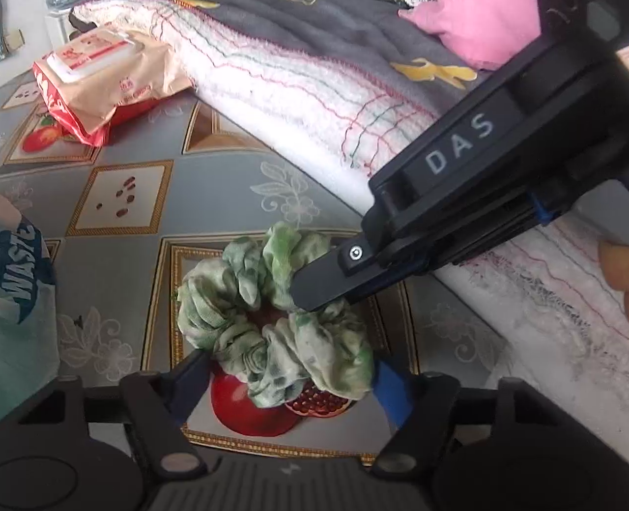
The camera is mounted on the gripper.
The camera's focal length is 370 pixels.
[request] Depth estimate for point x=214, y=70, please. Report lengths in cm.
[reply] 27.1 centimeters from the camera.
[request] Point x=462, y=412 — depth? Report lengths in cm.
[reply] I'd say 8.5 centimeters.
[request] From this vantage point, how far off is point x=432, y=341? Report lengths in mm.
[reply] Approximately 185 millimeters.
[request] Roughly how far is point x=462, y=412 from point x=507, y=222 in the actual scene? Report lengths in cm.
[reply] 7.9 centimeters
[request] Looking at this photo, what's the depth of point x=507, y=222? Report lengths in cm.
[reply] Around 13.0 centimeters.
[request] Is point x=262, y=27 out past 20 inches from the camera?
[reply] no
